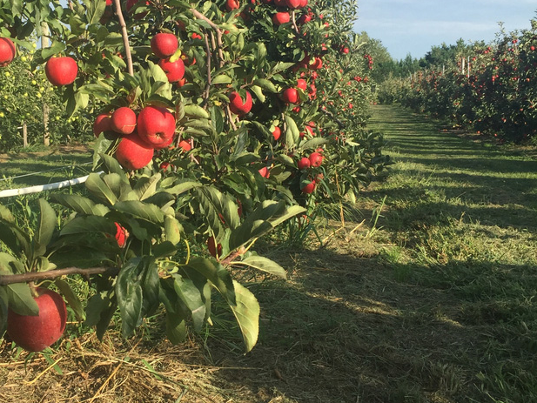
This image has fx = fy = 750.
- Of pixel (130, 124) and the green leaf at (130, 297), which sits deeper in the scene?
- Pixel (130, 124).
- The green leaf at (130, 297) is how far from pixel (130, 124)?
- Approx. 0.69m.
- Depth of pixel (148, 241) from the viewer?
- Approx. 0.79m.
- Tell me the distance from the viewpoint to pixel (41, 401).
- Approx. 1.57m.
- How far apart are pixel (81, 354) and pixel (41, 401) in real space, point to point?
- Approx. 0.17m.
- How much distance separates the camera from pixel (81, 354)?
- Approx. 1.72m.
